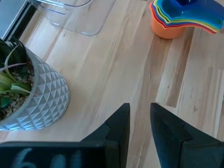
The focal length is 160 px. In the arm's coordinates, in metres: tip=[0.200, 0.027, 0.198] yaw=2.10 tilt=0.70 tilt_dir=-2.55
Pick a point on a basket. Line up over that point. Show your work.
Basket: at (17, 87)
Going straight down, the gripper lands at: (138, 129)
Offset right in the image ≈ -0.136 m
Offset up in the image ≈ 0.035 m
Image right, in the arm's axes = (cos(yaw), sin(yaw)) = (cos(2.10), sin(2.10)) = (-0.505, 0.863)
Image up, in the arm's axes = (-sin(yaw), cos(yaw)) = (-0.863, -0.505)
Move = offset right × image right + offset up × image up = -0.136 × (-0.505, 0.863) + 0.035 × (-0.863, -0.505) = (0.038, -0.135) m
New position = tip + move = (0.200, 0.027) + (0.038, -0.135) = (0.238, -0.108) m
Length of the move = √(0.038² + (-0.135)²) = 0.140 m
Lined up before moving (within 0.02 m)? 0.140 ≥ 0.02, so no
